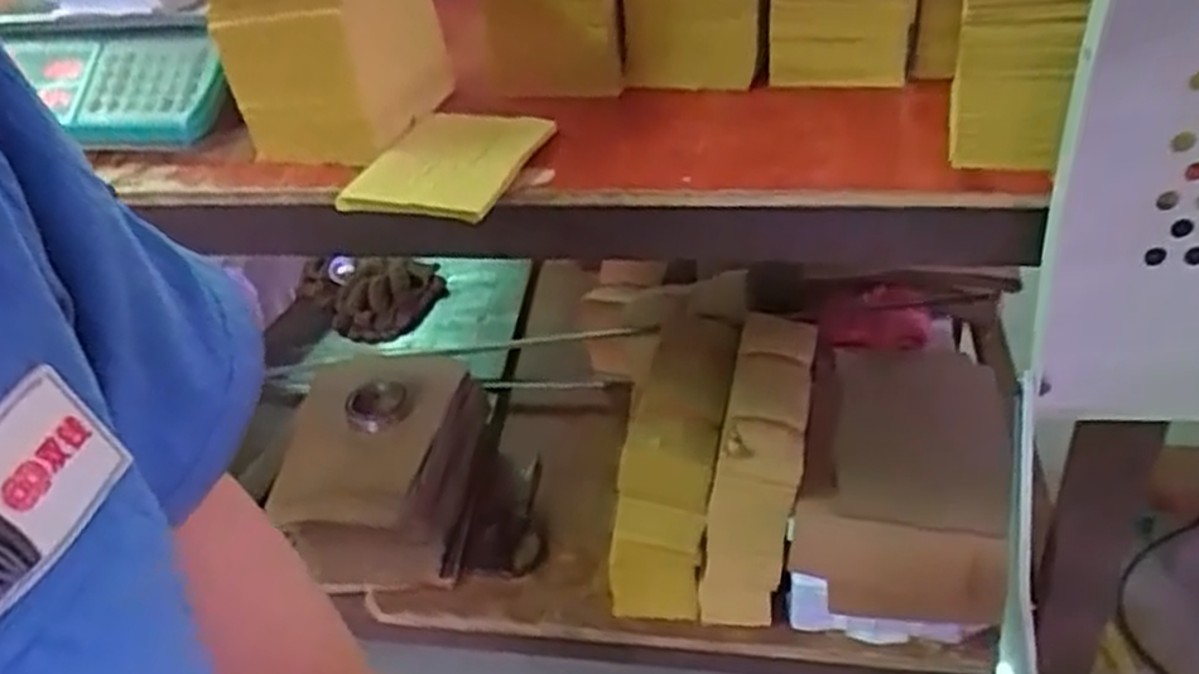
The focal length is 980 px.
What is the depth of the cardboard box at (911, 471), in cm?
100.3
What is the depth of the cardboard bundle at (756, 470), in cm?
105.0
